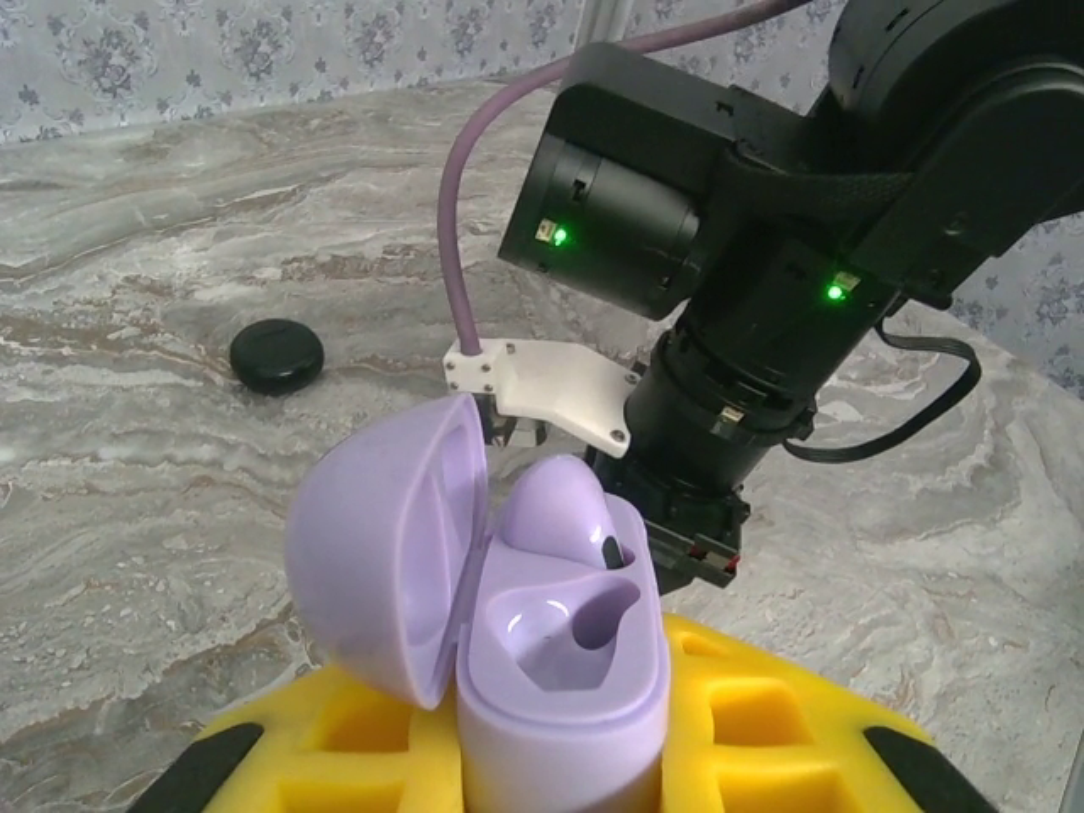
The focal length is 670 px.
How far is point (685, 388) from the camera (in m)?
0.237
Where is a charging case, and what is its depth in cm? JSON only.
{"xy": [559, 678], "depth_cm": 6.6}
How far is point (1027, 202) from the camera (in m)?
0.156
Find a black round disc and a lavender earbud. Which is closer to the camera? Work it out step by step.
Black round disc: at (276, 356), depth ~ 36.0 cm
Lavender earbud: at (568, 500), depth ~ 7.8 cm
Compare the depths: 7.8 < 36.0
Closer to the camera: lavender earbud
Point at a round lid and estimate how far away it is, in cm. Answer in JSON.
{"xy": [381, 542], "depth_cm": 5.6}
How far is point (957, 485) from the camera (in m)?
0.451
